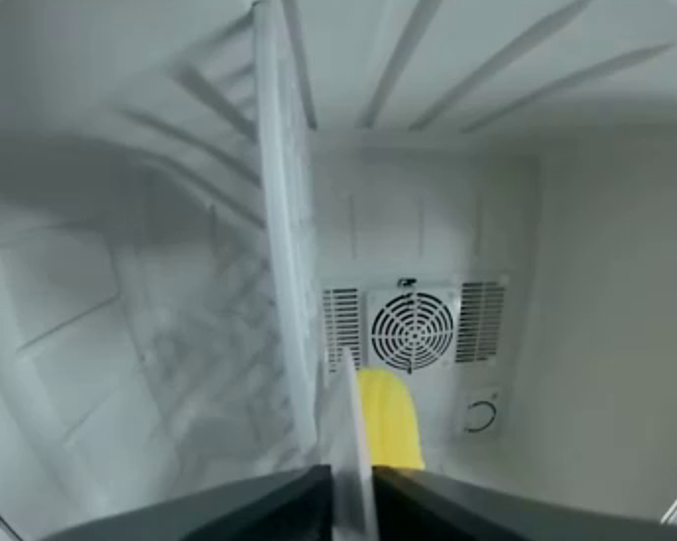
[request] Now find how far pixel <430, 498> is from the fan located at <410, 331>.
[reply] about 8.1 inches
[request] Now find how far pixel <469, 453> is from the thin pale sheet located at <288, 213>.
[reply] about 14.2 inches
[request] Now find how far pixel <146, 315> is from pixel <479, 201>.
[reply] about 12.6 inches
